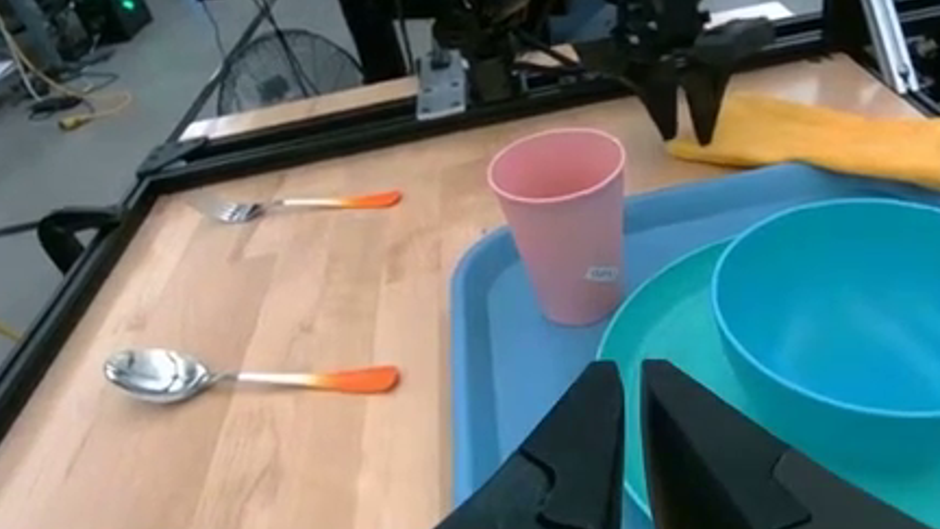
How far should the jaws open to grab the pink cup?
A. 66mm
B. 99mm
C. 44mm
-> A. 66mm
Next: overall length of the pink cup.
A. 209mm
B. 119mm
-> B. 119mm
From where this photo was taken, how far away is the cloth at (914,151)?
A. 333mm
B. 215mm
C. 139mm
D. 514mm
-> D. 514mm
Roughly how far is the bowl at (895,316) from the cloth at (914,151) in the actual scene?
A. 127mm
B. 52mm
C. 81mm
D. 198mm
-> D. 198mm
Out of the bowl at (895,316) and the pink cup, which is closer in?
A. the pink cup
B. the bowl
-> B. the bowl
